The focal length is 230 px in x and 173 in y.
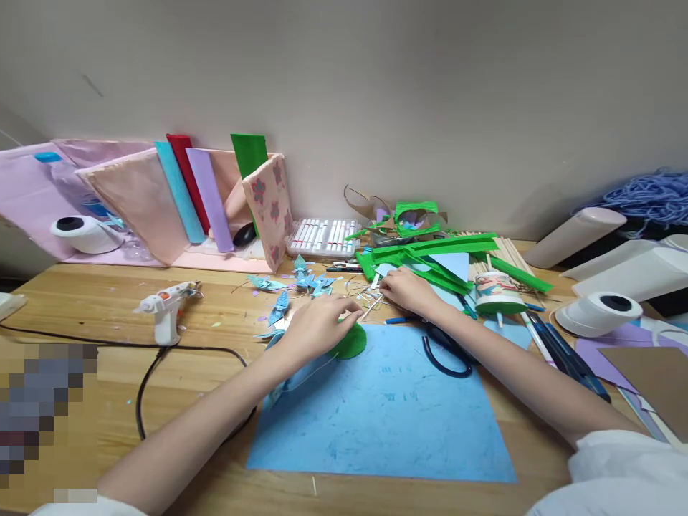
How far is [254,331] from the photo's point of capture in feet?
1.25

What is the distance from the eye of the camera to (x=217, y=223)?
0.44 meters

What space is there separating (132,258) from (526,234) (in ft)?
2.97

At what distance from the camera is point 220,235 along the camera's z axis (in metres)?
0.46

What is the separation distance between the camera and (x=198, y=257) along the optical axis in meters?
0.49

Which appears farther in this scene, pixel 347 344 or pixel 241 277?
pixel 241 277

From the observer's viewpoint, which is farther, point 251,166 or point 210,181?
point 210,181

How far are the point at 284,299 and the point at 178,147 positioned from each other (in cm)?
39.2

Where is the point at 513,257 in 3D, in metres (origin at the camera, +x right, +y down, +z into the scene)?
(0.381, -0.003, 0.512)

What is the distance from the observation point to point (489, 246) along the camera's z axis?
46.4 cm

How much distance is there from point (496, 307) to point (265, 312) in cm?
39.4

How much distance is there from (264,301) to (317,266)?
13.9cm

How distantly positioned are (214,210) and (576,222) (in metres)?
0.67

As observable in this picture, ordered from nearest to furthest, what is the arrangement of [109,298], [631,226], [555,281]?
[631,226] → [109,298] → [555,281]

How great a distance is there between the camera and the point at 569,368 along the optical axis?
1.126ft

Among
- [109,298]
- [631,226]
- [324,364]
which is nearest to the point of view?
[324,364]

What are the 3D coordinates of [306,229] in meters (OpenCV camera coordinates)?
(-0.088, -0.087, 0.520)

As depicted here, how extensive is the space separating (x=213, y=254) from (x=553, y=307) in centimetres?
69.7

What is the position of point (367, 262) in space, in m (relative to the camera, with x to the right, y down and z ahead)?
(0.046, 0.013, 0.460)

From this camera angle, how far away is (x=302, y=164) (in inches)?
17.23

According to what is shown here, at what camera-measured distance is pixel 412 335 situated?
376 mm

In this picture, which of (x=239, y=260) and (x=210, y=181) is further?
(x=239, y=260)

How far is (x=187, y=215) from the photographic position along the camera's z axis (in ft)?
1.52
